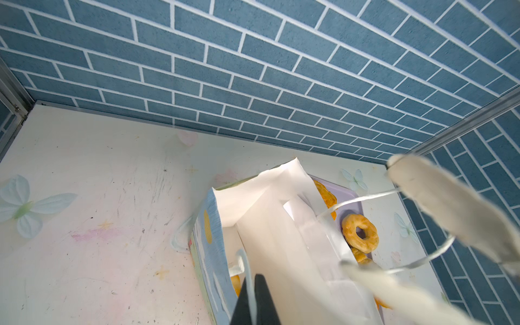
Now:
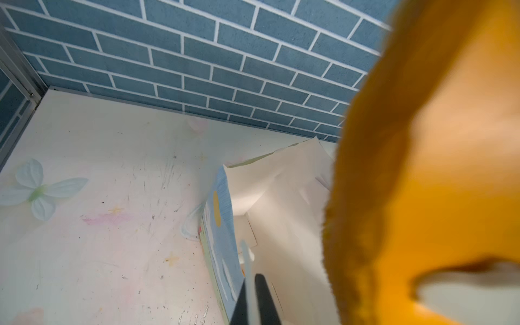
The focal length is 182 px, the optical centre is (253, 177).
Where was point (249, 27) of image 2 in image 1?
[236, 50]
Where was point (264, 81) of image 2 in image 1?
[251, 98]
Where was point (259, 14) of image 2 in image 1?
[246, 39]
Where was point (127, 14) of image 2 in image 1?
[119, 36]
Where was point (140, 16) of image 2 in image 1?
[131, 38]
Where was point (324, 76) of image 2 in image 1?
[307, 94]
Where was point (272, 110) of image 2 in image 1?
[259, 124]
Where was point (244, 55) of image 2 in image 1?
[233, 75]
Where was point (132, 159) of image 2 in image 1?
[121, 173]
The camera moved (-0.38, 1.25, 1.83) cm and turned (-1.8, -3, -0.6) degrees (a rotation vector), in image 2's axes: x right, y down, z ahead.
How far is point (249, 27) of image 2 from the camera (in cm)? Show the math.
In image 1: (236, 50)
Lens distortion: small, but non-square pixels can throw off triangulation
Depth by eye: about 33.6 cm
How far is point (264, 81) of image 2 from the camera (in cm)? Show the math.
In image 1: (251, 98)
Lens distortion: small, but non-square pixels can throw off triangulation
Depth by eye: about 43.2 cm
